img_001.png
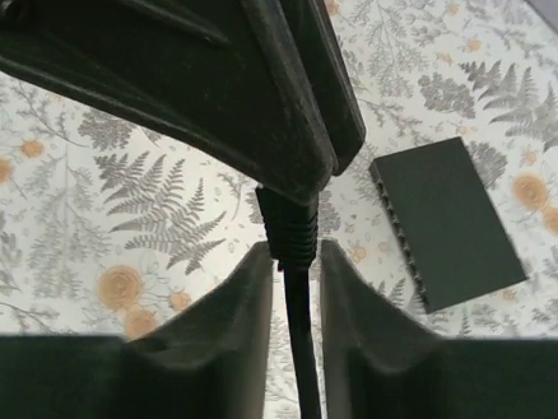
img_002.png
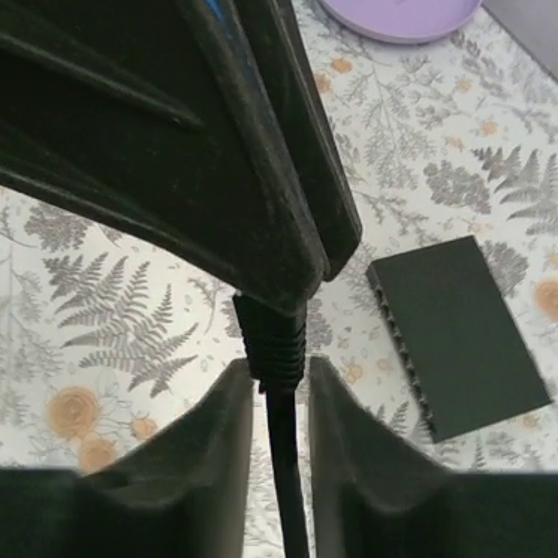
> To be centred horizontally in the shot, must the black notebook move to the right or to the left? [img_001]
Left
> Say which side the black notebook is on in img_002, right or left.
Right
